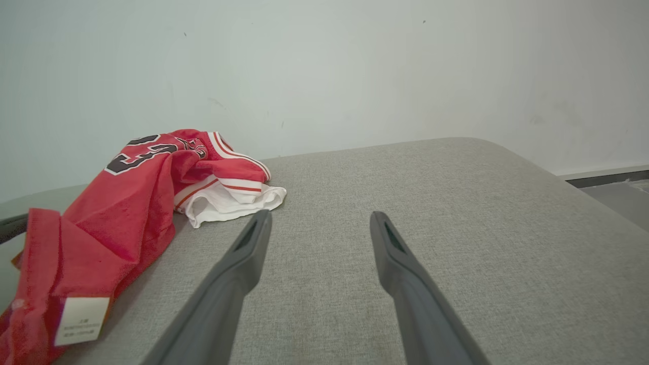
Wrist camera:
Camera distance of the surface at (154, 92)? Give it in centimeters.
About 62.9 centimeters from the camera.
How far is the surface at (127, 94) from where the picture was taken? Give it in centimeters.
Close to 62.9 centimeters.
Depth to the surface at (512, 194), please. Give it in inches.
Approximately 11.0 inches.
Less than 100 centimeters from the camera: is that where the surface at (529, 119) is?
Yep.
